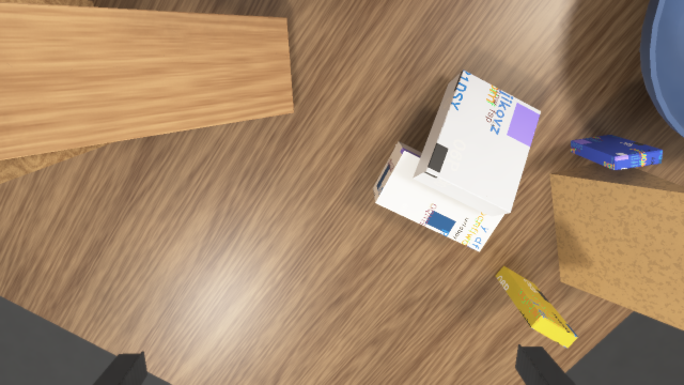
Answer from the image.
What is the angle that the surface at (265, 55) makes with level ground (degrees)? 48
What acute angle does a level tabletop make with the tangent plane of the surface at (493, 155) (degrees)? 32
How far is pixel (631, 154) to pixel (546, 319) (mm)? 111
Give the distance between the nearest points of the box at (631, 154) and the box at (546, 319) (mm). 97
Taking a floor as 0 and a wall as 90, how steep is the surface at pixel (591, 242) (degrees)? 62
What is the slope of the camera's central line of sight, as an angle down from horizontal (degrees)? 71
